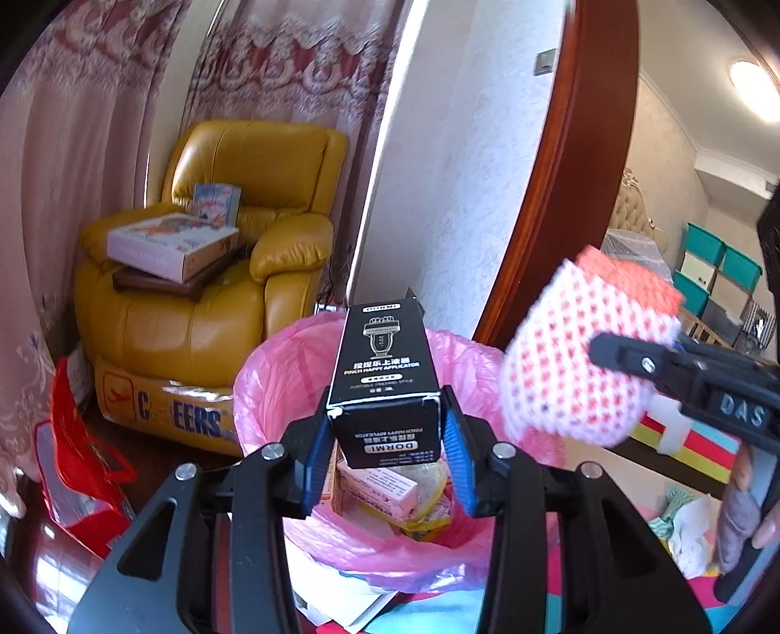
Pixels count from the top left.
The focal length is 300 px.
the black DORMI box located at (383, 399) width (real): 3.7 centimetres
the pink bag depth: 21.7 centimetres
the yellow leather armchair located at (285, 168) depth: 108.5 centimetres
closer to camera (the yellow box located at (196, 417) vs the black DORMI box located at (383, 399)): the black DORMI box
